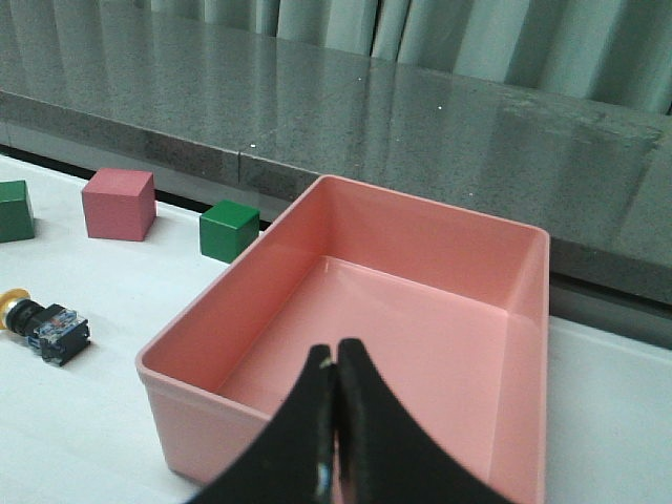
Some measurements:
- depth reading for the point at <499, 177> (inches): 25.0
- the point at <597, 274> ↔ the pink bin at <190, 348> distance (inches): 15.6
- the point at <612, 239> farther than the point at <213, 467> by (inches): 7.6
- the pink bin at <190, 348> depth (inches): 14.1
